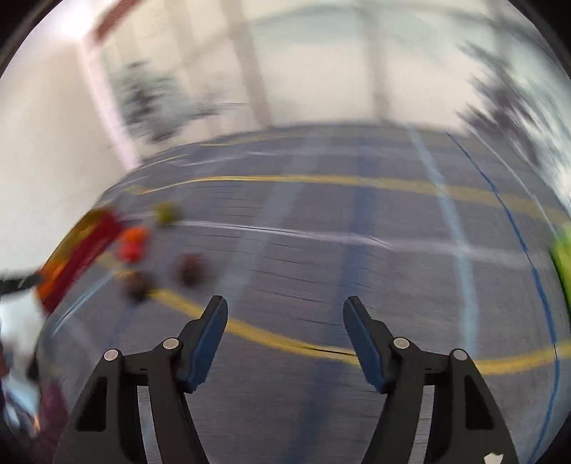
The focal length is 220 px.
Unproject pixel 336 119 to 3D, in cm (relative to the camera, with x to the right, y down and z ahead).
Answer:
(20.7, -49.3, 76.1)

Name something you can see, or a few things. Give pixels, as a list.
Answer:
- tray (77,250)

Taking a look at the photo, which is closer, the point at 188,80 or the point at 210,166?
the point at 210,166

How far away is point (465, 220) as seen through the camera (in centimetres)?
18.2

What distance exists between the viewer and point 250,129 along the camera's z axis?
0.973 metres

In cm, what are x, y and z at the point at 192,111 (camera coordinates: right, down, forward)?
(-57.2, -81.8, 111.2)

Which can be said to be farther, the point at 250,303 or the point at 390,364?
the point at 250,303

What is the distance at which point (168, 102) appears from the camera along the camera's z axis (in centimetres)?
108.7

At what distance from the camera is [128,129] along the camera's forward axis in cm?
130.5

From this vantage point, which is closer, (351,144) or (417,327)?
(417,327)

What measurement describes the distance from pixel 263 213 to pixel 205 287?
4.44 inches

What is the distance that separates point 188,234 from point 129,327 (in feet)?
0.458

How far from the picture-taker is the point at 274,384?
0.123 m

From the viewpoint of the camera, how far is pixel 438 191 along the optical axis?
0.742ft

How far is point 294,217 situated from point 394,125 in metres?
0.406

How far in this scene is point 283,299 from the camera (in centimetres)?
17.1

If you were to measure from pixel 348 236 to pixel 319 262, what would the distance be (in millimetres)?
41

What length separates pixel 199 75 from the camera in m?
0.905
